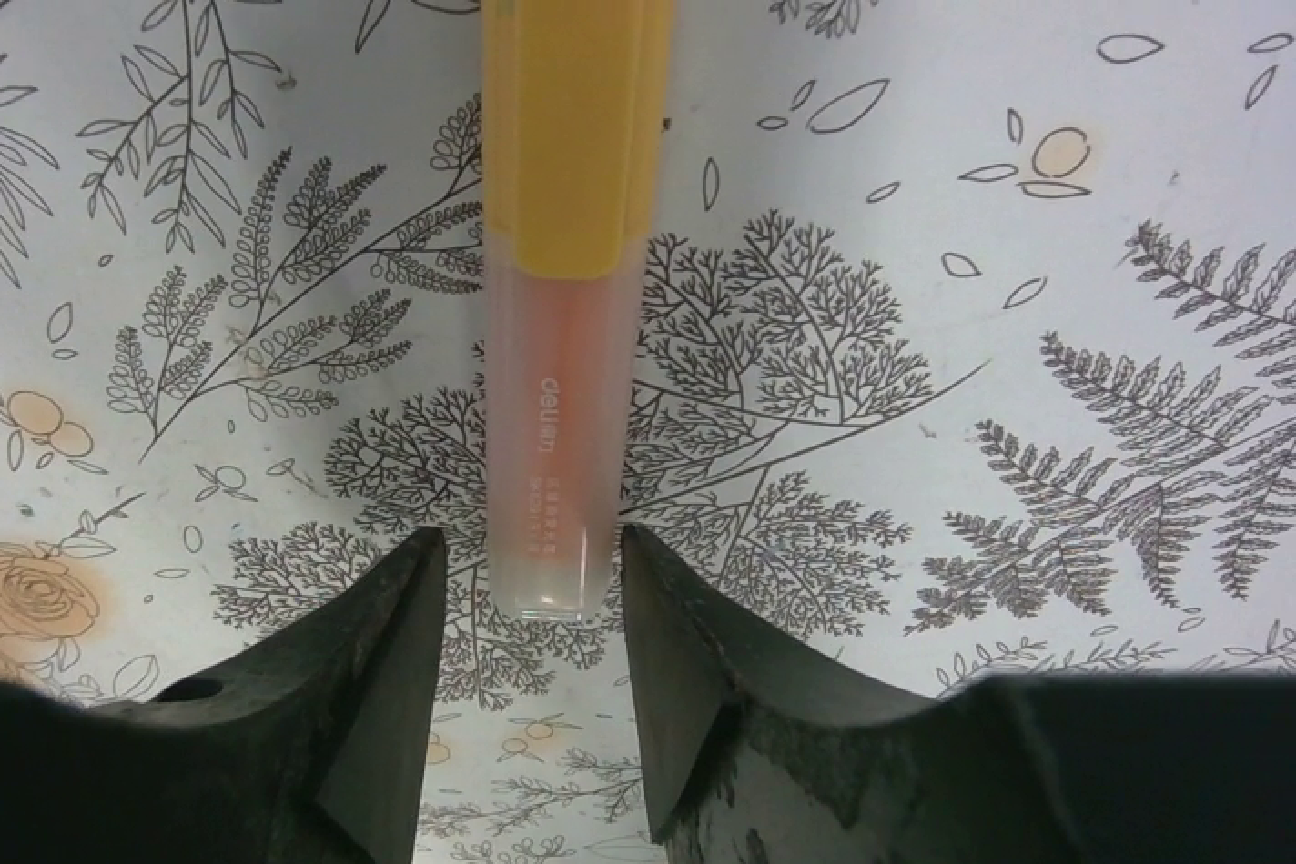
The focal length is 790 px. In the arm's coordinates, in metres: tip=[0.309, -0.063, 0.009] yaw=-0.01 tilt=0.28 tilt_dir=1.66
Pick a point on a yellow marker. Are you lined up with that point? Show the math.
Yellow marker: at (567, 164)
Where the gripper would land: (531, 542)
Gap right in the picture ≈ 0.006 m
Gap up in the picture ≈ 0.073 m
Picture right, in the arm's axes = (cos(yaw), sin(yaw)) = (cos(-0.01), sin(-0.01)) = (1.000, -0.010)
Picture up, in the arm's axes = (-sin(yaw), cos(yaw)) = (0.010, 1.000)
Move = gap right * picture right + gap up * picture up = 0.006 * (1.000, -0.010) + 0.073 * (0.010, 1.000) = (0.007, 0.073) m
Goal = tip + move = (0.309, -0.063) + (0.007, 0.073) = (0.316, 0.010) m
Length of the move = sqrt(0.007^2 + 0.073^2) = 0.073 m
Lined up (within 0.02 m)? 0.073 >= 0.02, so no
